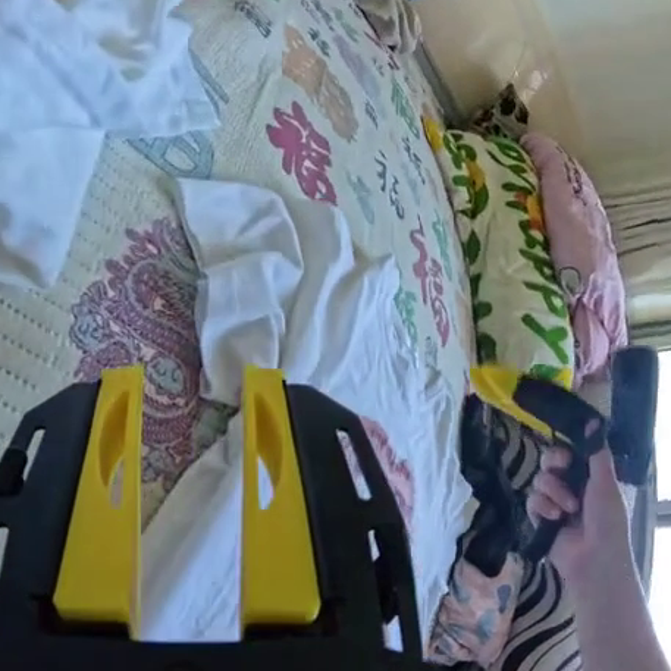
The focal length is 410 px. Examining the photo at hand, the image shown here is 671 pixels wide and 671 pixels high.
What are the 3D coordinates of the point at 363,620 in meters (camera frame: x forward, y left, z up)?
(0.061, -0.008, -0.047)

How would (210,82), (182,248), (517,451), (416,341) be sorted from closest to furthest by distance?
1. (182,248)
2. (210,82)
3. (416,341)
4. (517,451)

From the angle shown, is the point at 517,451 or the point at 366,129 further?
the point at 517,451

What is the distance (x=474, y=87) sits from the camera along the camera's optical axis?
1568 millimetres

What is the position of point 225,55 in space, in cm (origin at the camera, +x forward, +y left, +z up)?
(33.1, 8.3, 26.5)

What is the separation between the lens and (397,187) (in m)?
0.704

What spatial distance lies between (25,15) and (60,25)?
0.052 ft

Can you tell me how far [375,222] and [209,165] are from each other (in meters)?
0.309

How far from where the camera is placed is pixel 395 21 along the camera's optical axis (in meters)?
0.991

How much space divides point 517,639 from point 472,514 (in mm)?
303

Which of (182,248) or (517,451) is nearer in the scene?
(182,248)

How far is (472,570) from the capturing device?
74.6 centimetres

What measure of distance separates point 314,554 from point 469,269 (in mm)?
1207

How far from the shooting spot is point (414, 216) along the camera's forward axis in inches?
29.97

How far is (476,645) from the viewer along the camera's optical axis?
67.5cm

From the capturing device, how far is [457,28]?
136.6cm

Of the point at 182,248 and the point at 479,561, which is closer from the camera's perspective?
the point at 182,248

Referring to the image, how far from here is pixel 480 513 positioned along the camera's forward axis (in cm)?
80.0

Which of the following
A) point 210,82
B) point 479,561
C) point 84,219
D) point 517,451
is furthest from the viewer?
point 517,451

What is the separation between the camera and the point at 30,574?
48mm

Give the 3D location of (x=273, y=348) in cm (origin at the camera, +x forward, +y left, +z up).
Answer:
(27.1, 4.0, -0.8)

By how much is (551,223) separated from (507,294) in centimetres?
35.8

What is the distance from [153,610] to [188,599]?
2.7 cm
